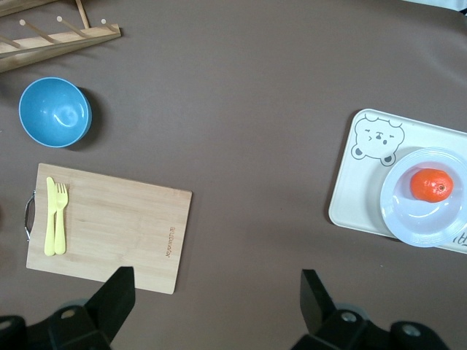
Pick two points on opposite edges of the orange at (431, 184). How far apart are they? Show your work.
Real size: about 6.9 cm
Edge pixels: (427, 201), (435, 169)
Size in pixels = sqrt((435 - 427)^2 + (201 - 169)^2) = 33 px
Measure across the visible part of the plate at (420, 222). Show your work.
Real size: about 22.2 cm
Edge pixels: (423, 149), (423, 246)
Size in pixels = 246 - 149 = 97 px
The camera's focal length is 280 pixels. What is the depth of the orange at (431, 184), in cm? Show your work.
Distance = focal length * real size / size in pixels = 280 * 6.9 / 33 = 58.5 cm
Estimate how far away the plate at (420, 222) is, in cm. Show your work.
Distance = focal length * real size / size in pixels = 280 * 22.2 / 97 = 64.1 cm
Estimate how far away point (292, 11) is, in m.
0.591
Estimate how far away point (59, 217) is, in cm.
60.4
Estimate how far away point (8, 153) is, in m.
0.604
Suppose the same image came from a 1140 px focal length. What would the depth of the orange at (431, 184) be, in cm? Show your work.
Distance = focal length * real size / size in pixels = 1140 * 6.9 / 33 = 238.4 cm
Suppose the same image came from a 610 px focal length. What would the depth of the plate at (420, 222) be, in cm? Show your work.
Distance = focal length * real size / size in pixels = 610 * 22.2 / 97 = 139.6 cm
